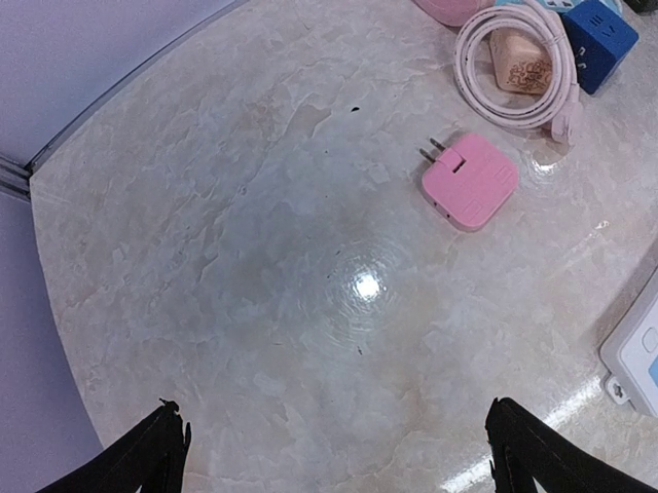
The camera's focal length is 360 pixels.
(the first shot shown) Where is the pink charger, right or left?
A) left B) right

B

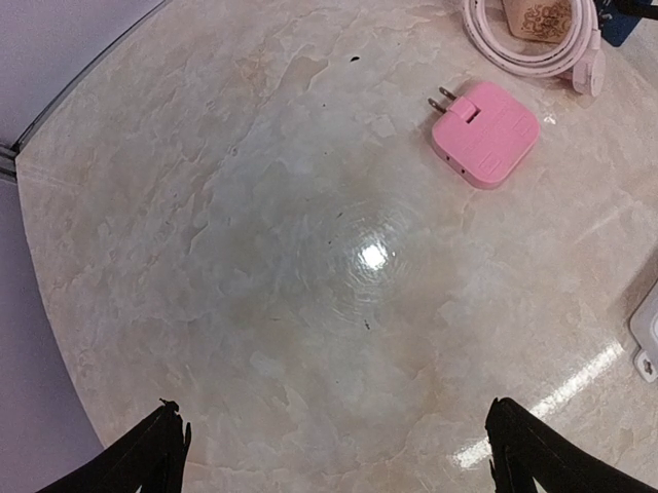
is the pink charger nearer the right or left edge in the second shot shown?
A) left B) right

B

